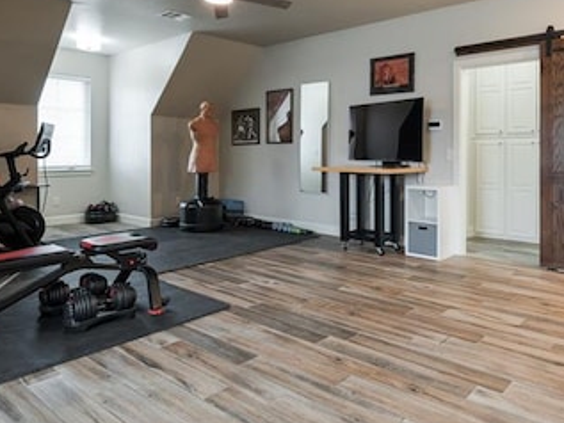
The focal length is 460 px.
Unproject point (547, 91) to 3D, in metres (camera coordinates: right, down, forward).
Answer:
(2.57, -1.16, 4.10)

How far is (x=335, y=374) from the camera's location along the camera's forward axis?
2.50 m

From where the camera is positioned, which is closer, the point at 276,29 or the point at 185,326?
the point at 185,326

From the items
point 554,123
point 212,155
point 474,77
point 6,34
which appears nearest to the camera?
point 554,123

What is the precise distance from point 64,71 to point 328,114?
4.43 metres

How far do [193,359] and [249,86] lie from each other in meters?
5.27

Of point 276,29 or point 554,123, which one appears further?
point 276,29

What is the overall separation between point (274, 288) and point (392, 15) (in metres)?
3.47

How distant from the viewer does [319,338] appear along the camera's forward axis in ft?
9.67

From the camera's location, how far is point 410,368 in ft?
8.28

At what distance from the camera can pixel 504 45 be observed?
433 cm

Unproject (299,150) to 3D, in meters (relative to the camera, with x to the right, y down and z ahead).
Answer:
(0.29, -0.92, 6.58)

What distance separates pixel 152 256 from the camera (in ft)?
17.2

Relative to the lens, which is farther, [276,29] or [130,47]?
[130,47]

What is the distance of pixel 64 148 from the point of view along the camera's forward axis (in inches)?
302

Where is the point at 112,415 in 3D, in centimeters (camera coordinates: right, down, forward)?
(-73, 88, 223)

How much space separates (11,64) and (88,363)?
13.4 feet

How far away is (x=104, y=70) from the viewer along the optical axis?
7.80 metres

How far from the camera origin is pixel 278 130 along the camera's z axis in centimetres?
685

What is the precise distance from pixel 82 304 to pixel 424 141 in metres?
3.78

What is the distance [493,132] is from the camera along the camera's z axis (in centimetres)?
581

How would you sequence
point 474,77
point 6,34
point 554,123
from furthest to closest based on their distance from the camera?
point 474,77 > point 6,34 > point 554,123

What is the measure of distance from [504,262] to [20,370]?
4215mm
